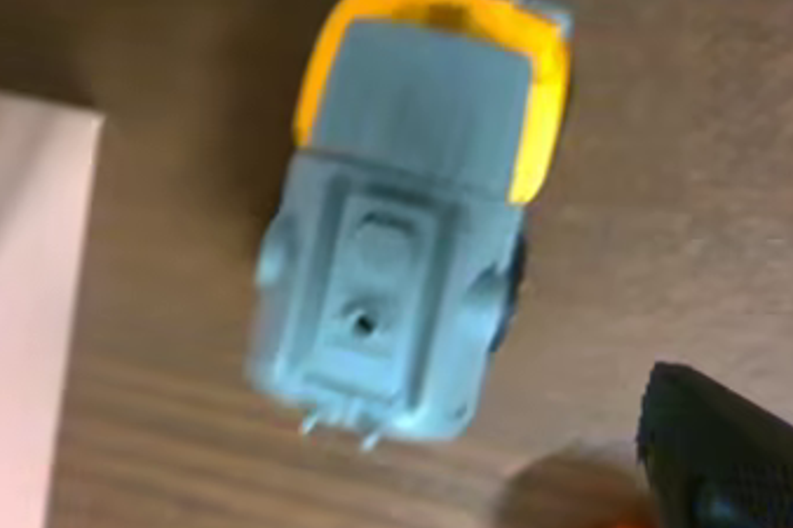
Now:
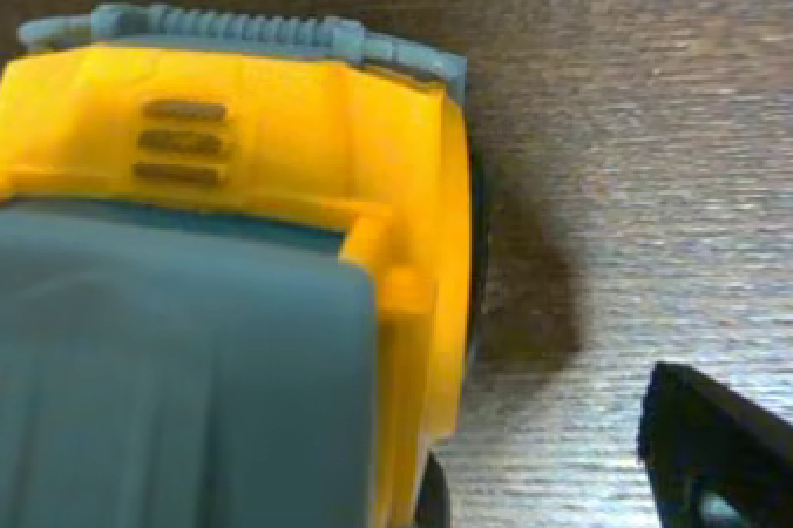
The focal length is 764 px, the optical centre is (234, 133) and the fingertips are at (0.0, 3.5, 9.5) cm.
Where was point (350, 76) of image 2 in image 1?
[516, 11]
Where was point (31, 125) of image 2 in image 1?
[376, 8]
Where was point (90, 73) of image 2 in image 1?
out of view
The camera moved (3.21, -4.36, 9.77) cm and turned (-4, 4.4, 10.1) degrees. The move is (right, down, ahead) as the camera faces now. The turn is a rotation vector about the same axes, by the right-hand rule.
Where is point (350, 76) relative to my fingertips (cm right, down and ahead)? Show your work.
Match in image 1: (516, 11)
Lens distortion: small
With the camera's turn undone = (516, 11) rotated by (4, -4.4, -10.1) degrees = (425, -83)
Disparity in y = -83 − 76 = -159 px
Pixels from centre = -83 − 133 = -216 px
Depth = (focal length × move down − pixels from centre × move ahead) ÷ disparity = (764 × (-4.36) − (-216) × 9.77) ÷ (-159) = (-3331.04 − (-2110.32)) ÷ (-159) = -1220.72 ÷ (-159) = 7.7 cm
Right of the camera = (x − centre x) × depth ÷ focal length = (350 − 234) × 7.7 ÷ 764 = 1.2 cm
Down from the camera = (y − centre y) × depth ÷ focal length = (76 − 133) × 7.7 ÷ 764 = -0.6 cm
Offset = (right, down, depth) − fingertips = (1.2, -0.6, 7.7) − (0.0, 3.5, 9.5) = (1.2, -4.1, -1.8) cm
Between the fingers? no
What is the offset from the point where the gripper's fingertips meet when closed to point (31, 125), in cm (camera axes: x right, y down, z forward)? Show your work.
Match in image 1: (376, 8)
Lens distortion: small
With the camera's turn undone = (376, 8) rotated by (4, -4.4, -10.1) degrees = (289, -64)
Disparity in x = 289 − 31 = 258 px
Pixels from centre = 289 − 234 = 55 px
Depth = (focal length × move right − pixels from centre × move ahead) ÷ disparity = (764 × 3.21 − 55 × 9.77) ÷ 258 = (2452.44 − 537.35) ÷ 258 = 1915.09 ÷ 258 = 7.4 cm
Right of the camera = (x − centre x) × depth ÷ focal length = (31 − 234) × 7.4 ÷ 764 = -2.0 cm
Down from the camera = (y − centre y) × depth ÷ focal length = (125 − 133) × 7.4 ÷ 764 = -0.1 cm
Offset = (right, down, depth) − fingertips = (-2.0, -0.1, 7.4) − (0.0, 3.5, 9.5) = (-2.0, -3.6, -2.1) cm
Between the fingers? no
